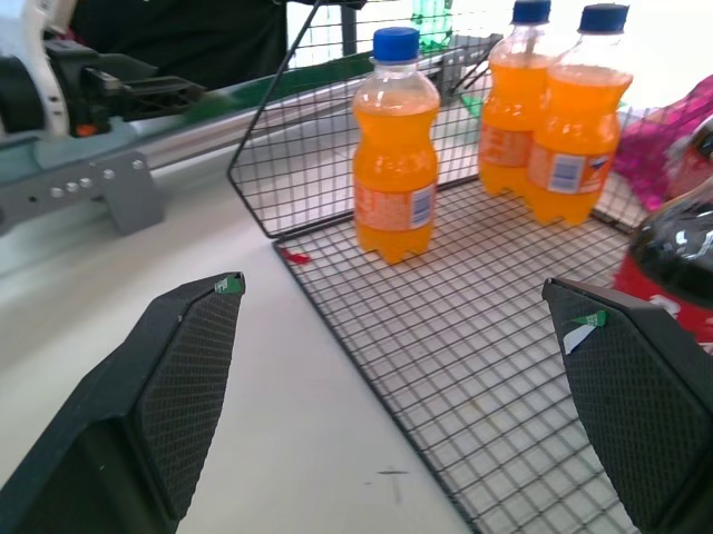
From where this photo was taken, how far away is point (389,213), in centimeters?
Approximately 31.9 centimeters.
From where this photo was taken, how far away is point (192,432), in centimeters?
Approximately 7.2 centimeters.
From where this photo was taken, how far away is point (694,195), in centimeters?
Approximately 17.0 centimeters.
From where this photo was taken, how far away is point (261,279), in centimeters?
Approximately 33.8 centimeters.
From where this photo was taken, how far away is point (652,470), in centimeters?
Approximately 6.6 centimeters.
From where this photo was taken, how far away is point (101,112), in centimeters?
Approximately 31.9 centimeters.
